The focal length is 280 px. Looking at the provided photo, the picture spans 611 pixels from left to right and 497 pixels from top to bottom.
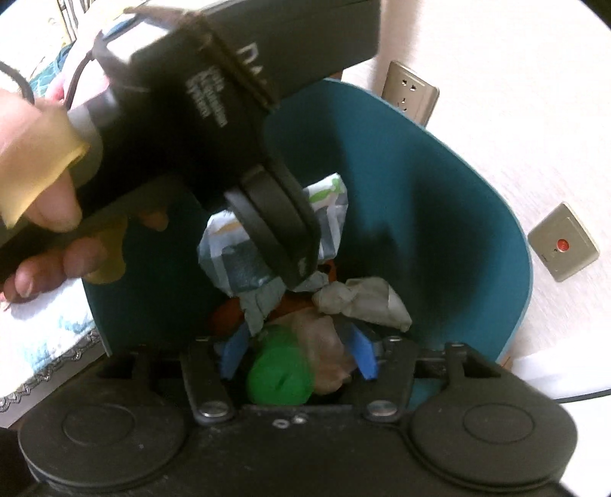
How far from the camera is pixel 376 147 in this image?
0.216m

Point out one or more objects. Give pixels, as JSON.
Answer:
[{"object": "white cloth", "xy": [38, 337]}, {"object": "wrapper", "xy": [228, 263]}]

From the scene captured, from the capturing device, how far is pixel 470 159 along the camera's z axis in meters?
0.318

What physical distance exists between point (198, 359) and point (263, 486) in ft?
0.171

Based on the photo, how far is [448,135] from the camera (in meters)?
0.325

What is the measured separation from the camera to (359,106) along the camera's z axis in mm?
192

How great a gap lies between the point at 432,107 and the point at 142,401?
41.8cm

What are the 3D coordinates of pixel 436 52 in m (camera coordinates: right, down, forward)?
(0.166, -0.266, 0.256)

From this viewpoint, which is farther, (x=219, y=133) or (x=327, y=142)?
(x=327, y=142)

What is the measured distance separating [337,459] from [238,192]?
90 mm

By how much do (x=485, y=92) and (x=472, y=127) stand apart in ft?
0.176

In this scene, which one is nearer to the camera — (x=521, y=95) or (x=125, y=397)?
(x=125, y=397)

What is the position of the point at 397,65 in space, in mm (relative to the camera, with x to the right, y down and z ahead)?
(131, -279, 315)

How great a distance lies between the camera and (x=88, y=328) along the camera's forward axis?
36.5cm

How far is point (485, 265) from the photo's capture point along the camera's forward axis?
18.3 cm

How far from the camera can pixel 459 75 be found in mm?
253

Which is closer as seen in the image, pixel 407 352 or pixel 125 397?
pixel 125 397

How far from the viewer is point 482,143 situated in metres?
0.288
